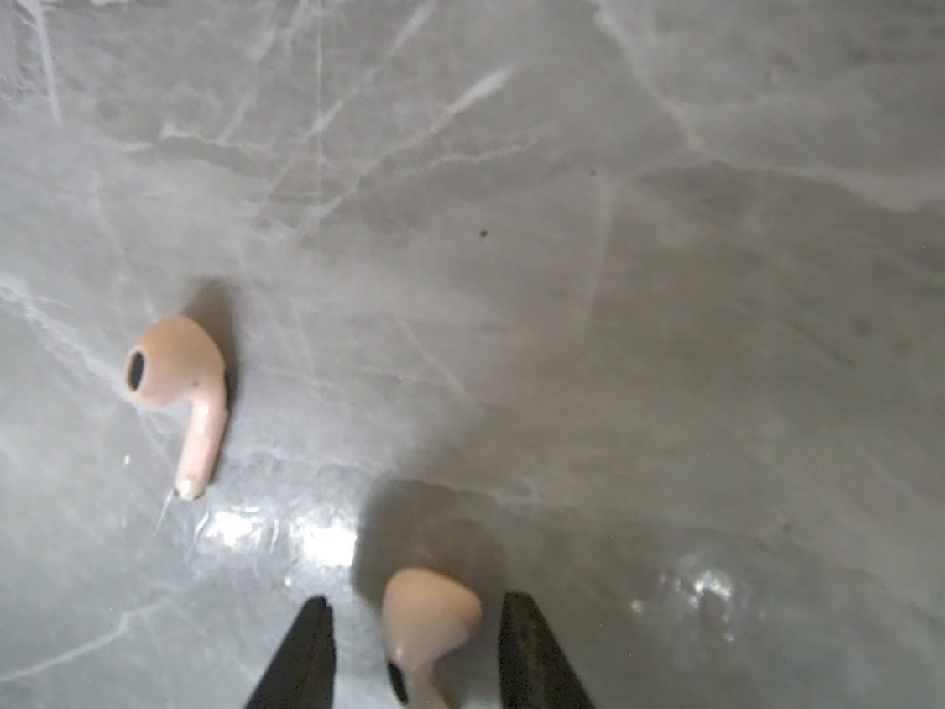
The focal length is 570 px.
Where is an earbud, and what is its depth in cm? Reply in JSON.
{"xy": [177, 364], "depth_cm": 9.6}
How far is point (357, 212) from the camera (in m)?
0.100
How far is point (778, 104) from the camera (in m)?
0.085
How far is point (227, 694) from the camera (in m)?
0.115
